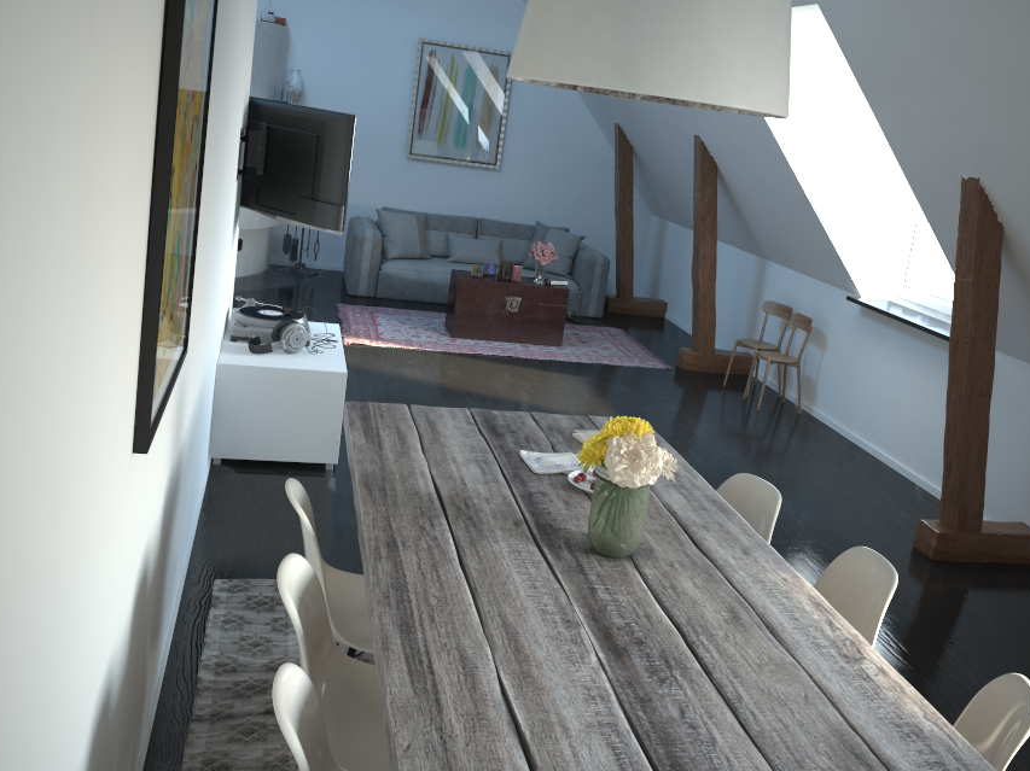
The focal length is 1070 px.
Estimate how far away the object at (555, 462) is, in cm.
342.8
